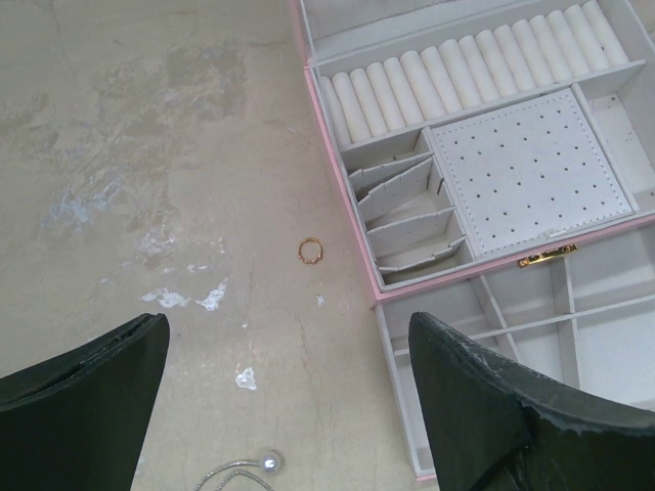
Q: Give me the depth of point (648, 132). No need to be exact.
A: 13 inches.
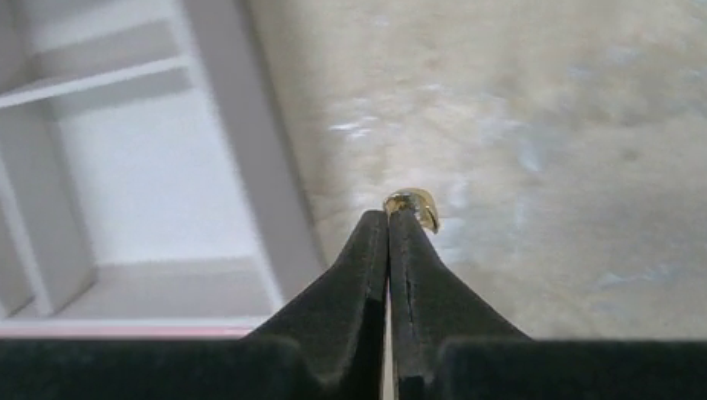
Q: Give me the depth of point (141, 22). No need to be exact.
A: 8 inches.
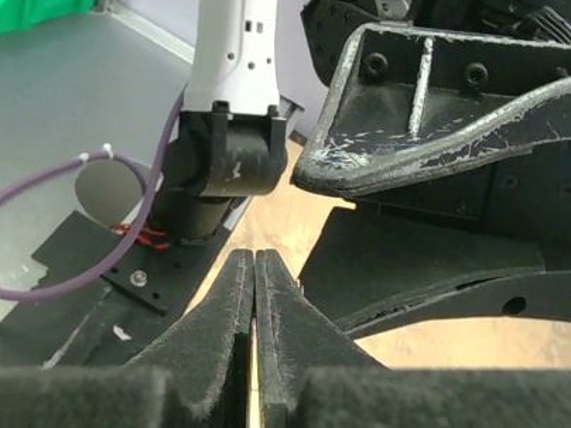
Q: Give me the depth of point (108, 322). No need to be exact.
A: 19 inches.
